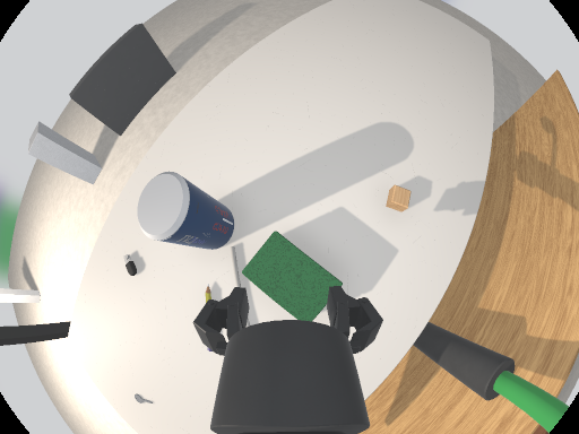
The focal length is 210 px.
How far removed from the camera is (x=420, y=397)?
352mm

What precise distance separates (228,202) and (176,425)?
0.440 meters

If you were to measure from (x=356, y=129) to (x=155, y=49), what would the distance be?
1672 millimetres

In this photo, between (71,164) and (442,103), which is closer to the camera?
(442,103)

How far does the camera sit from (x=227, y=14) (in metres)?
1.467

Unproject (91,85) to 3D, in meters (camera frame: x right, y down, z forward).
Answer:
(-1.288, -0.855, 0.727)

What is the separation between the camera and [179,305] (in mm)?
265

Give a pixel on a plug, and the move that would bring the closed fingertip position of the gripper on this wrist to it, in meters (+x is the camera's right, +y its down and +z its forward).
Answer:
(130,265), offset (-0.263, 0.018, 0.122)

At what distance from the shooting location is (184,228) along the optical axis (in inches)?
6.73

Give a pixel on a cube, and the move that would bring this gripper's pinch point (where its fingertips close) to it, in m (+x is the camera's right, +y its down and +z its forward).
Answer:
(398, 198), offset (0.139, -0.086, 0.087)

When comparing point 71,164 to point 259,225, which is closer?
point 259,225

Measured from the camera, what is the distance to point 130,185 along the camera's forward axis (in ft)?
1.055

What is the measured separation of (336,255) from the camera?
0.848 feet

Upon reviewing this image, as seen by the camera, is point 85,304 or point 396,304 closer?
point 396,304

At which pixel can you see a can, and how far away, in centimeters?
(183, 214), 16.3 centimeters

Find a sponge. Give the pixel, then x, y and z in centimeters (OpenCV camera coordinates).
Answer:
(291, 277), at (0.2, 6.6, 22.2)

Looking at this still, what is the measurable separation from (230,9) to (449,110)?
267.6cm

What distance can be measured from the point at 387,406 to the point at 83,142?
2907 millimetres

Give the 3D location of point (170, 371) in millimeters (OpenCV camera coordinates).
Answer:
(-197, 255, 242)

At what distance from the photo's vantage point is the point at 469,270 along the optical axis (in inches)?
20.80

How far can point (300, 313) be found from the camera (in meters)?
0.212
